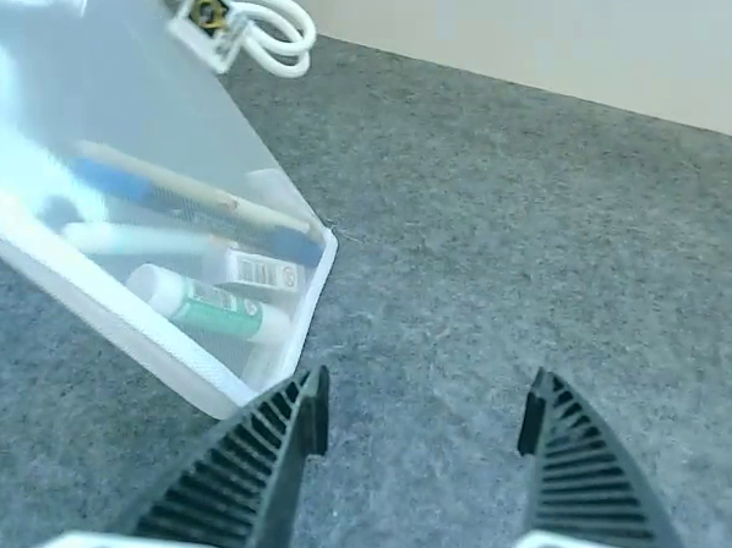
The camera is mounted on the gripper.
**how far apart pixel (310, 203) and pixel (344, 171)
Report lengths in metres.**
0.040 m

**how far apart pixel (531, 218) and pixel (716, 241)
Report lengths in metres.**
0.109 m

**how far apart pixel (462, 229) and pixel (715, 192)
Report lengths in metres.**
0.175 m

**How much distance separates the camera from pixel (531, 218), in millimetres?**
348 mm

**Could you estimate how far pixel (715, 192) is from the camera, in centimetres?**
36.4 cm

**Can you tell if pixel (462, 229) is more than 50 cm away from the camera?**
no

